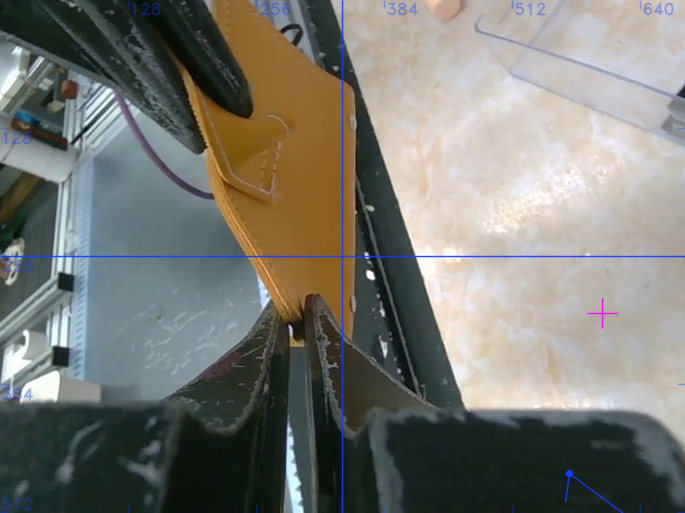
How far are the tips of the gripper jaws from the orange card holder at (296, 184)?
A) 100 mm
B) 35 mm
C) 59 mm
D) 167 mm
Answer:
B)
